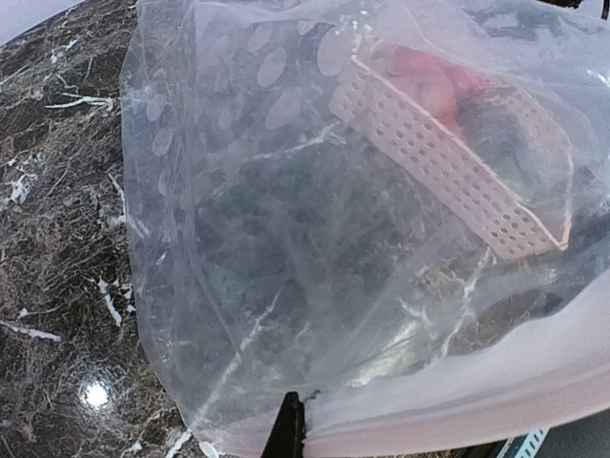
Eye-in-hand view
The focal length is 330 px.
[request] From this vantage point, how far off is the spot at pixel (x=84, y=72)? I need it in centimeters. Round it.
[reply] The camera is 27 centimeters from the spot at pixel (x=84, y=72).
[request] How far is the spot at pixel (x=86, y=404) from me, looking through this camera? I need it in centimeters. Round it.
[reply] That's 19 centimeters.
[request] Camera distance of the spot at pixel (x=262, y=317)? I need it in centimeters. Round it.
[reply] I'd say 22 centimeters.
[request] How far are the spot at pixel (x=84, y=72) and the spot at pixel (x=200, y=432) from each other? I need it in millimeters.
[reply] I'd say 364 millimeters.
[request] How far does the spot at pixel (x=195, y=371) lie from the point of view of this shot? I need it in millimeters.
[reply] I'd estimate 214 millimeters.
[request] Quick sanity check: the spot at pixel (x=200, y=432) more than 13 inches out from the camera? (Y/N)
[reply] N.
